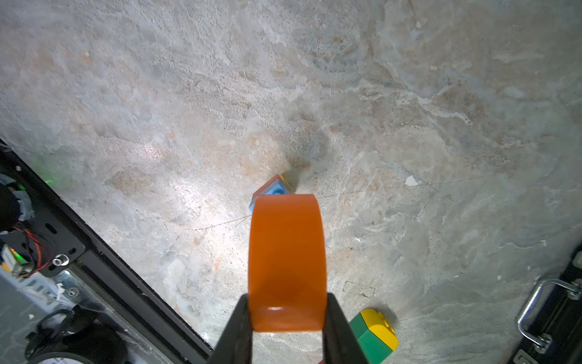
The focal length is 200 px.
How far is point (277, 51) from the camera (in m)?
0.25
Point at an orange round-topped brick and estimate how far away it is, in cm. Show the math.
Location: (288, 277)
Edge pixels: (249, 263), (325, 262)
Size in the image = √((325 − 249)² + (263 − 262)²) = 76 px
Actual size ≈ 3.0 cm
Distance from the camera = focal length × actual size ÷ size in the image = 200 × 3.0 ÷ 76 = 7.9 cm
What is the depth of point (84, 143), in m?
0.25
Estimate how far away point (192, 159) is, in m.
0.27
